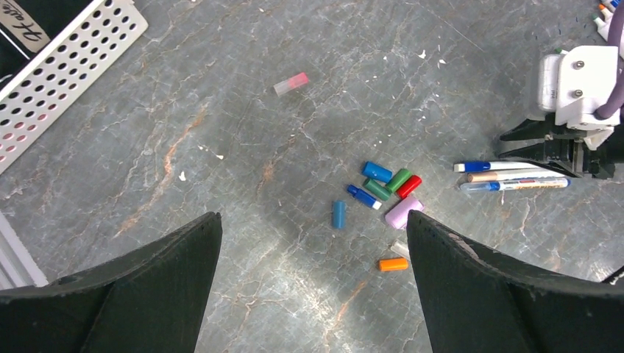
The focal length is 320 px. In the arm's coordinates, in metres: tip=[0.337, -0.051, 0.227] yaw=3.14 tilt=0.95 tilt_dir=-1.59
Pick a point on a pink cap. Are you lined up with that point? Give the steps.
Pink cap: at (292, 82)
Where the gripper would land if lowered straight down: (310, 206)
Error right in the image ≈ -0.020 m
Error up in the image ≈ 0.140 m
Image right, in the arm's axes = (cos(yaw), sin(yaw)) = (cos(3.14), sin(3.14)) = (-1.000, 0.002)
Image up, in the arm's axes = (-sin(yaw), cos(yaw)) = (-0.002, -1.000)
Move = error right * image right + error up * image up = -0.020 * (-1.000, 0.002) + 0.140 * (-0.002, -1.000) = (0.020, -0.140) m
Goal = tip + move = (0.337, -0.051) + (0.020, -0.140) = (0.357, -0.191) m
Distance to move = sqrt(0.020^2 + (-0.140)^2) = 0.141 m
Lined up (within 0.02 m)? 0.141 >= 0.02, so no
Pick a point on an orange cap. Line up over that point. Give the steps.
Orange cap: at (393, 263)
Where the gripper would land if lowered straight down: (310, 206)
Error right in the image ≈ 0.093 m
Error up in the image ≈ -0.066 m
Image right, in the arm's axes = (cos(yaw), sin(yaw)) = (cos(3.14), sin(3.14)) = (-1.000, 0.002)
Image up, in the arm's axes = (-sin(yaw), cos(yaw)) = (-0.002, -1.000)
Move = error right * image right + error up * image up = 0.093 * (-1.000, 0.002) + (-0.066) * (-0.002, -1.000) = (-0.093, 0.066) m
Goal = tip + move = (0.337, -0.051) + (-0.093, 0.066) = (0.244, 0.015) m
Distance to move = sqrt((-0.093)^2 + 0.066^2) = 0.114 m
Lined up to begin with (within 0.02 m)? 0.114 >= 0.02, so no
